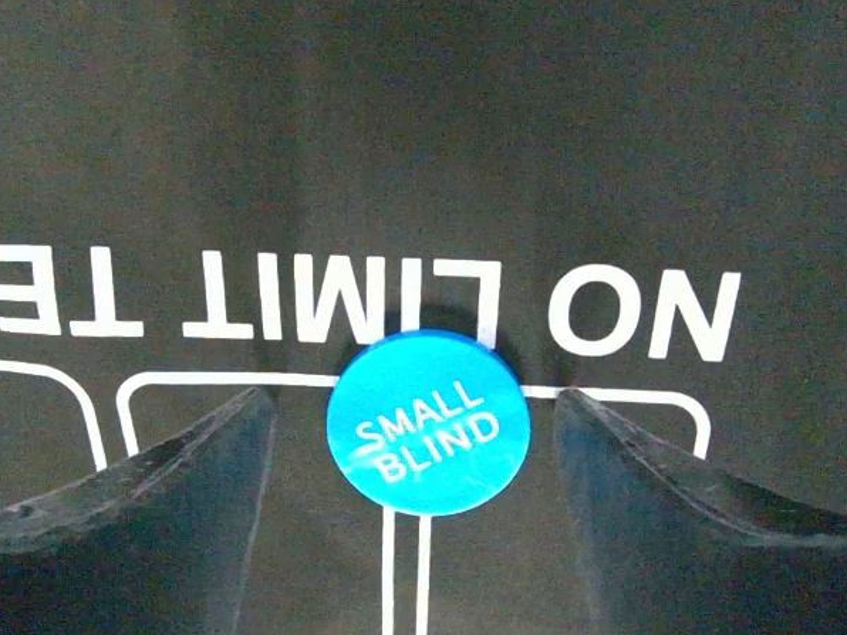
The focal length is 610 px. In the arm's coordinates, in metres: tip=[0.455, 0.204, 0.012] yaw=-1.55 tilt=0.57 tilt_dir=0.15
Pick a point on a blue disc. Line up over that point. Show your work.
Blue disc: pixel (427, 426)
Going straight down, the gripper lands at: (410, 402)
Offset right in the picture ≈ 0.004 m
Offset up in the picture ≈ -0.006 m
Picture right, in the arm's axes = (cos(yaw), sin(yaw)) = (cos(-1.55), sin(-1.55)) = (0.021, -1.000)
Picture up, in the arm's axes = (-sin(yaw), cos(yaw)) = (1.000, 0.021)
Move = offset right × picture right + offset up × picture up = 0.004 × (0.021, -1.000) + (-0.006) × (1.000, 0.021) = (-0.006, -0.004) m
Target = tip + move = (0.455, 0.204) + (-0.006, -0.004) = (0.449, 0.200) m
Distance to move = √((-0.006)² + (-0.004)²) = 0.007 m
Lined up to begin with (within 0.02 m)? 0.007 < 0.02, so yes
